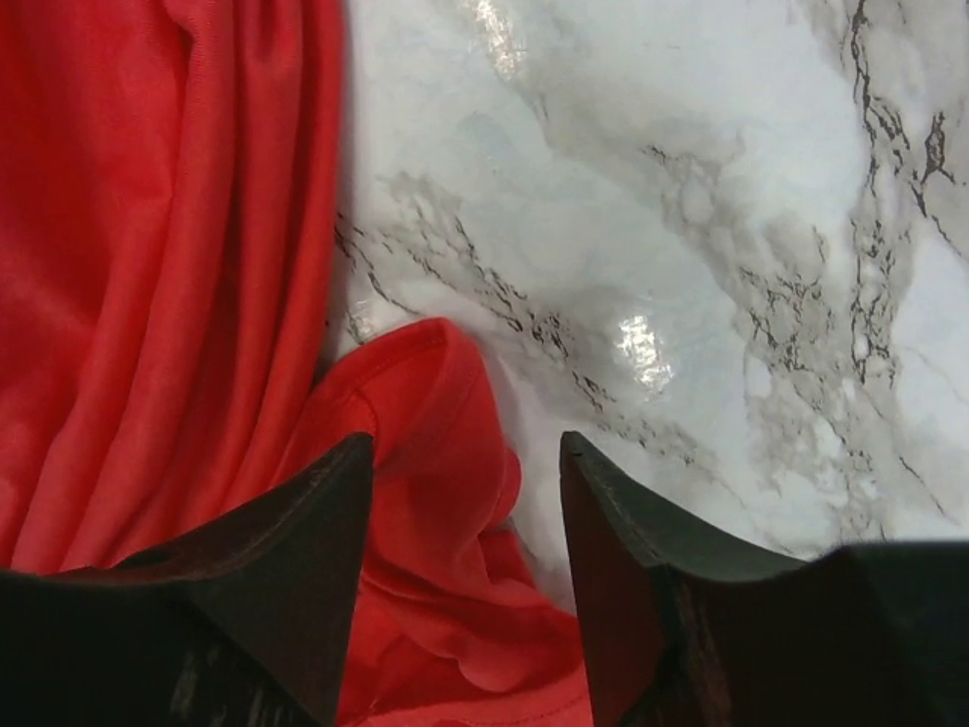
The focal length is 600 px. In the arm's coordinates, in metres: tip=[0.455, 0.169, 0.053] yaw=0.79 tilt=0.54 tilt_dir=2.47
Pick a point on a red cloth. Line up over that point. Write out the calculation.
Red cloth: at (170, 124)
Where the gripper would land: (470, 418)
Offset right in the image ≈ -0.070 m
Offset up in the image ≈ 0.077 m
Image right, in the arm's axes = (cos(yaw), sin(yaw)) = (cos(0.79), sin(0.79)) = (0.704, 0.710)
Image up, in the arm's axes = (-sin(yaw), cos(yaw)) = (-0.710, 0.704)
Move = offset right · image right + offset up · image up = -0.070 · (0.704, 0.710) + 0.077 · (-0.710, 0.704) = (-0.104, 0.005) m
Goal = tip + move = (0.455, 0.169) + (-0.104, 0.005) = (0.351, 0.174) m
Length of the move = √((-0.104)² + 0.005²) = 0.104 m
Lined up to begin with (within 0.02 m)? 0.104 ≥ 0.02, so no
